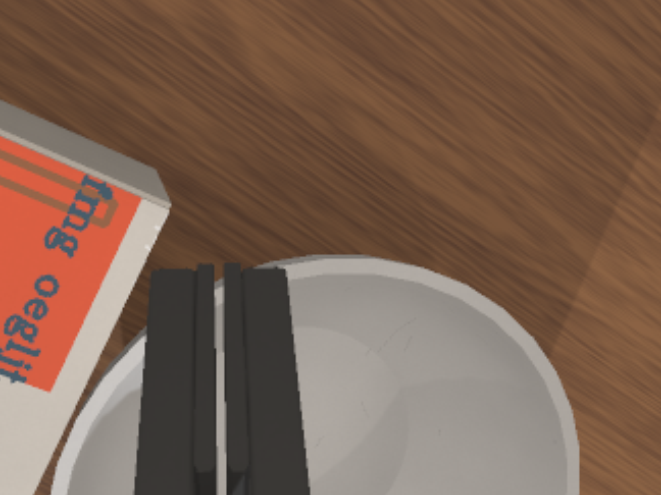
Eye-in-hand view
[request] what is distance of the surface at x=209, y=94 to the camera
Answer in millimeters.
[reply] around 181 mm
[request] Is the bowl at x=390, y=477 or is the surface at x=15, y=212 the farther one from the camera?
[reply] the bowl at x=390, y=477
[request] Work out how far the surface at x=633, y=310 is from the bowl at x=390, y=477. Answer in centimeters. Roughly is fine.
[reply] around 8 cm
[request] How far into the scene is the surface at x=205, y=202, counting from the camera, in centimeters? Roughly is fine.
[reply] around 19 cm
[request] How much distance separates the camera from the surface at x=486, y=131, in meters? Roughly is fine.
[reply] around 0.20 m
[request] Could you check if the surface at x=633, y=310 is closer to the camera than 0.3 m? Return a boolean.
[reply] true
